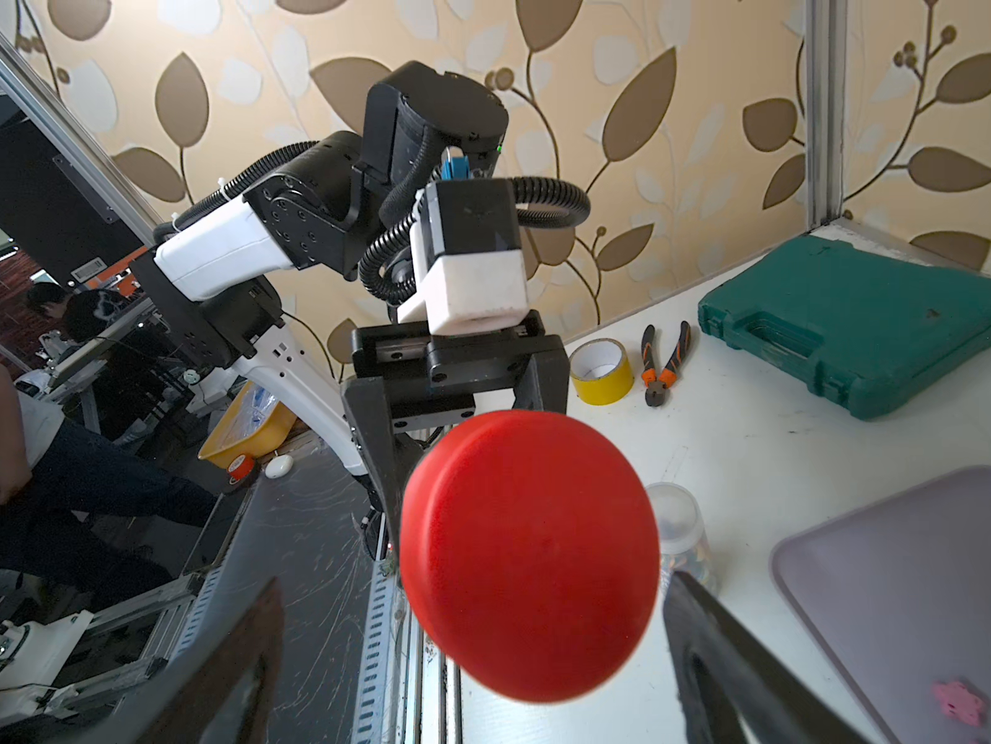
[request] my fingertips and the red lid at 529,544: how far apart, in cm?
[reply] 2.0
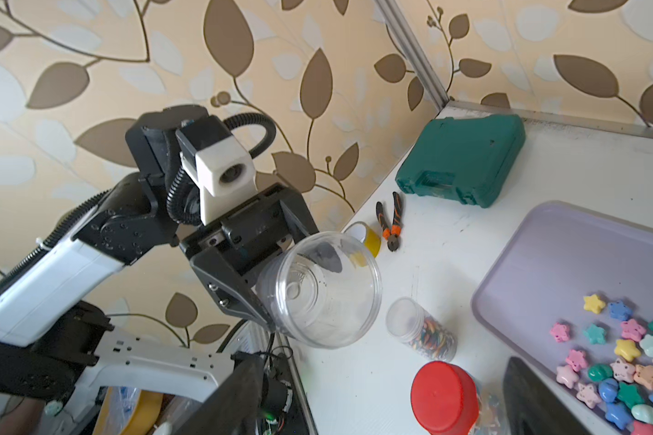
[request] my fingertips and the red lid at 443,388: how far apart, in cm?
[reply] 28.5
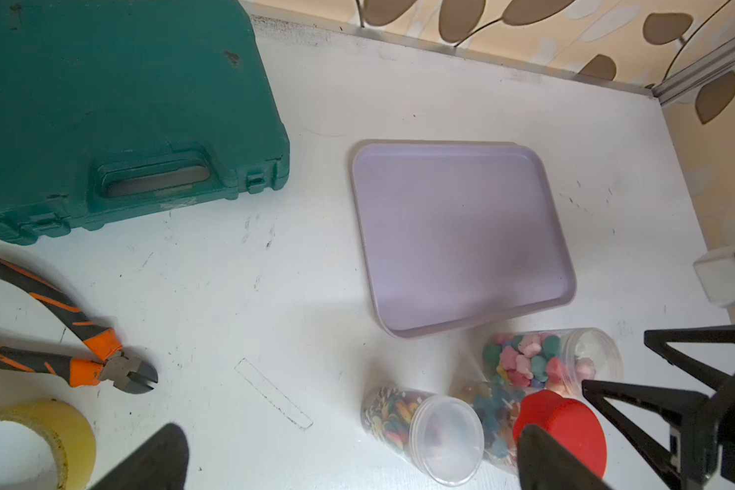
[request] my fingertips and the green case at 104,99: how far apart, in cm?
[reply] 32.1
